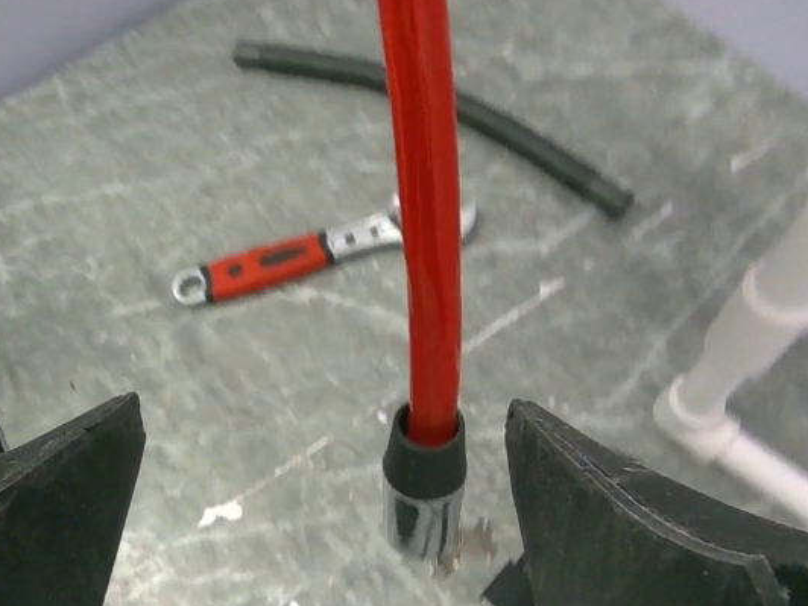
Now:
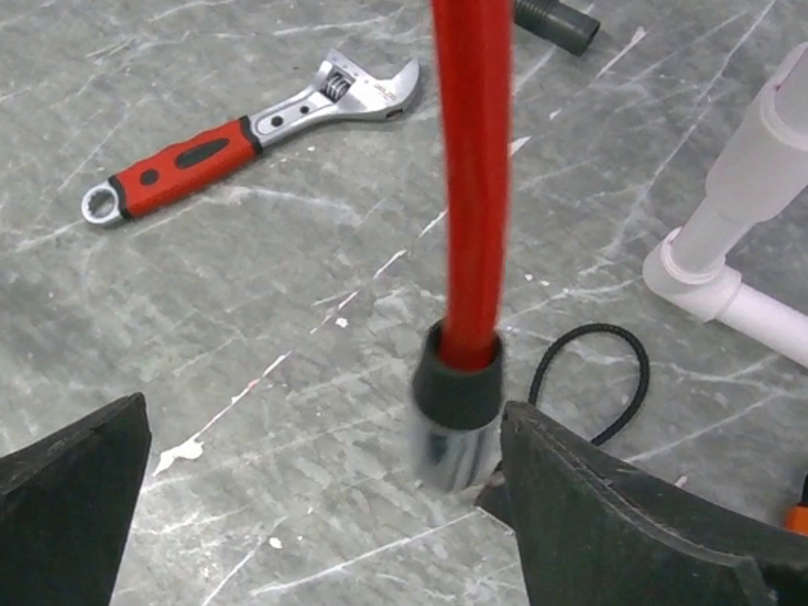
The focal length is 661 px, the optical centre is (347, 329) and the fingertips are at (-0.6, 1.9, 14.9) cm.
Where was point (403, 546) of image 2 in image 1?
out of view
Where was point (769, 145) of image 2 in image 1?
[751, 313]
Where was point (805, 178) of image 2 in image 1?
[782, 344]
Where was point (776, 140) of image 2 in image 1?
[756, 308]
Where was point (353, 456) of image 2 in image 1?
[375, 538]
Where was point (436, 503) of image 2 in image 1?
[446, 592]
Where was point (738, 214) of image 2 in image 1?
[733, 368]
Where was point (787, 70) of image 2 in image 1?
[769, 258]
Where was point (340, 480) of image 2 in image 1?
[361, 559]
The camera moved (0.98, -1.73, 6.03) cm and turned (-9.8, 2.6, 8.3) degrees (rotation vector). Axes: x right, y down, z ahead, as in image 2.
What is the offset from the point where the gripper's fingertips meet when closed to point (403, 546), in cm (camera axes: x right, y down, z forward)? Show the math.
In image 1: out of view, so can't triangulate
Depth ≈ 38.9 cm
Right of the camera = (x - centre x) × depth / focal length = (403 - 347) × 38.9 / 661 = 3.3 cm
Down from the camera = (y - centre y) × depth / focal length = (546 - 329) × 38.9 / 661 = 12.8 cm
From the fingertips = (right, down, depth) - fingertips = (3.3, 12.8, 38.9) - (-0.6, 1.9, 14.9) = (3.9, 10.9, 24.0) cm
Is that point where the fingertips would close? no
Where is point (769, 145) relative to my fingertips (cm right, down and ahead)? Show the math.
In image 1: (751, 313)
Lens distortion: small
Without the rotation = (751, 313) rotated by (9.8, -2.6, -8.3) degrees = (706, 144)
Disparity in x = 706 - 769 = -63 px
Pixels from centre = 706 - 347 = 359 px
Depth = (focal length × move right - pixels from centre × move ahead) / disparity = (661 × 0.98 - 359 × 6.03) / (-63) = (647.78 - 2164.77) / (-63) = -1516.99 / (-63) = 24.1 cm
Right of the camera ≈ 15.6 cm
Down from the camera ≈ -6.8 cm
From the fingertips = (right, down, depth) - fingertips = (15.6, -6.8, 24.1) - (-0.6, 1.9, 14.9) = (16.2, -8.7, 9.2) cm
Is that point where the fingertips would close? no
